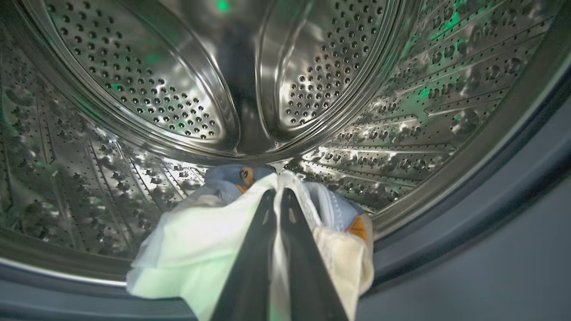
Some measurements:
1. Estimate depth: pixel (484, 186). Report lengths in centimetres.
~11.2 cm
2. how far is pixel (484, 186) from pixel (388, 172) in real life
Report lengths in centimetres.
~16.4 cm
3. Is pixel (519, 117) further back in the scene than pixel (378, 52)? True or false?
false
